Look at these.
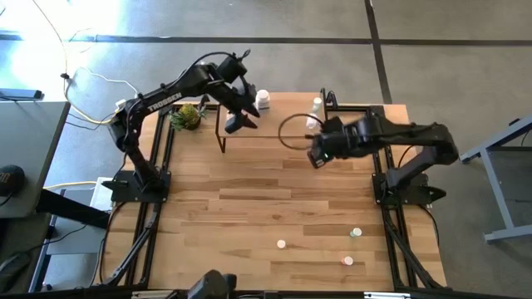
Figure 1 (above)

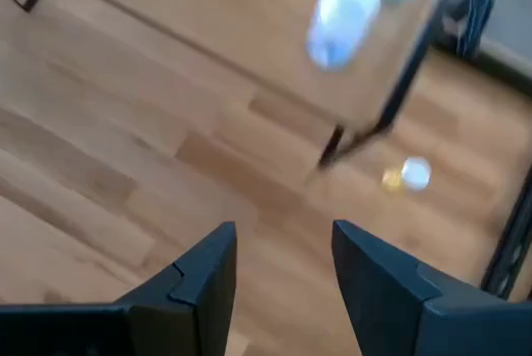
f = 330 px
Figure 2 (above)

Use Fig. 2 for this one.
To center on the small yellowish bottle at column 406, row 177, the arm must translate right.
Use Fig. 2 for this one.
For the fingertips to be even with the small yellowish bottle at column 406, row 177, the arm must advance 27.3 cm.
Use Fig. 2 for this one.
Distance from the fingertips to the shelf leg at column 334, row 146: 30.1 cm.
